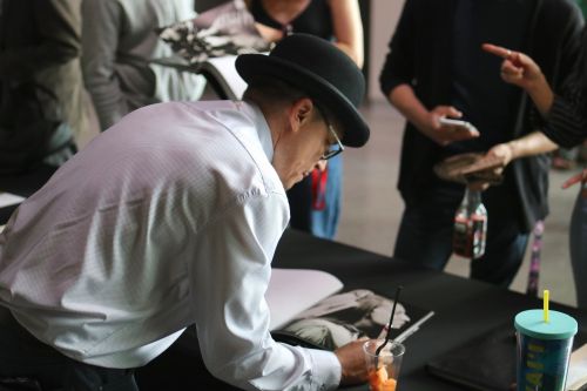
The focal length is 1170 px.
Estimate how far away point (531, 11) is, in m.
3.247
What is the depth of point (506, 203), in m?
3.390
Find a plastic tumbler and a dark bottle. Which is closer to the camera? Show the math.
Plastic tumbler: at (544, 350), depth ≈ 214.3 cm
Dark bottle: at (470, 226), depth ≈ 298.4 cm
Comparison: 214.3 < 298.4
Answer: plastic tumbler
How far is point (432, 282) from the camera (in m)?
2.861
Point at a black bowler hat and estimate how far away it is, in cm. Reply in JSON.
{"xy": [316, 79], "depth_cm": 222.3}
